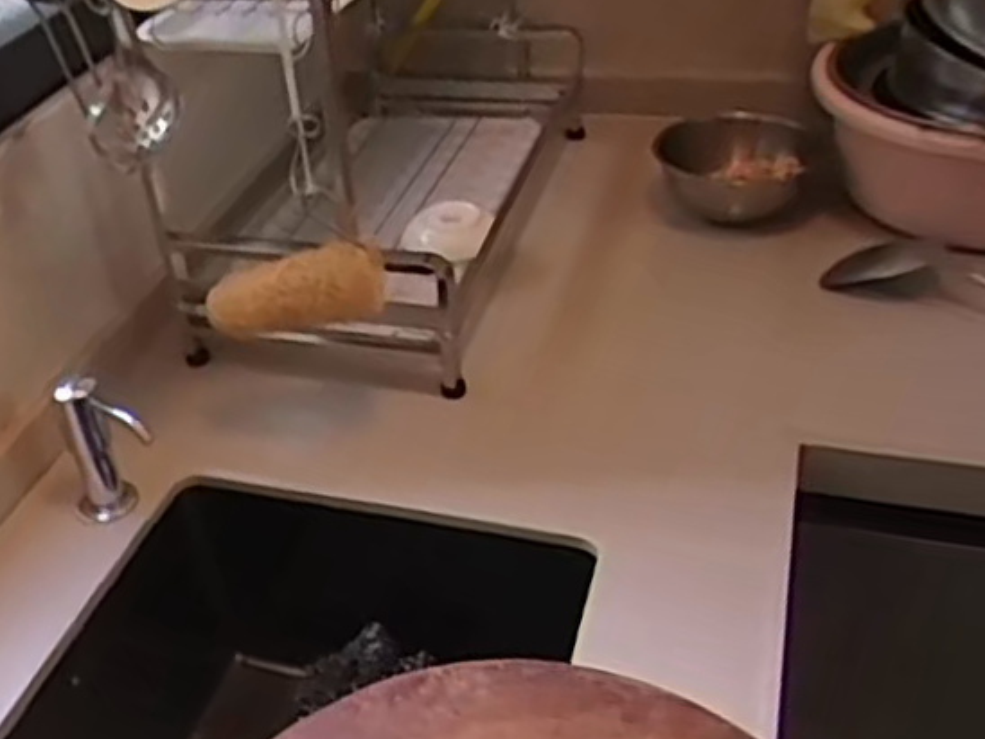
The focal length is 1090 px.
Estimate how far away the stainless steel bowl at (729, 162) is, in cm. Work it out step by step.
Opposite edges: (654, 159), (807, 160)
Actual size: about 15.7 cm
Apparent size = sqrt((807 - 654)^2 + (160 - 159)^2) = 153 px
Distance from the camera = focal length * actual size / apparent size = 1090 * 15.7 / 153 = 111.8 cm
